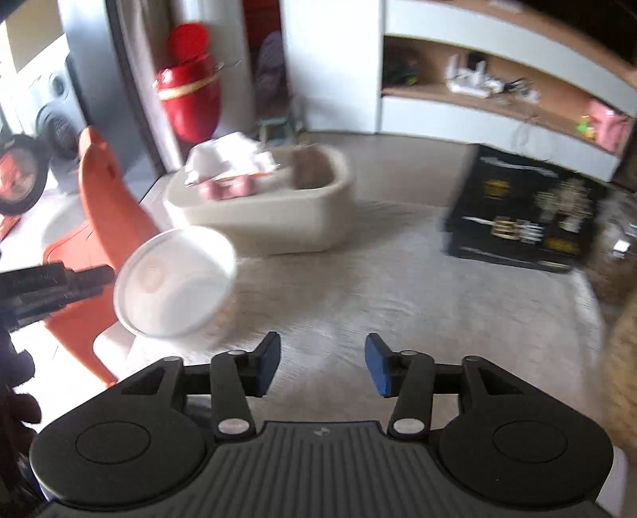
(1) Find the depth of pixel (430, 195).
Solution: 114.8 cm
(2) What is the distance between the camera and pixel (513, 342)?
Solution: 29.8 cm
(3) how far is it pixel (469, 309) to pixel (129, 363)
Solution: 42.8 cm
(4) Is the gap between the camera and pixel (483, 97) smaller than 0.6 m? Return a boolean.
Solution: false
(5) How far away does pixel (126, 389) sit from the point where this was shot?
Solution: 6.4 cm
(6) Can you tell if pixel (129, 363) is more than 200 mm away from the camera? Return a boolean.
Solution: true
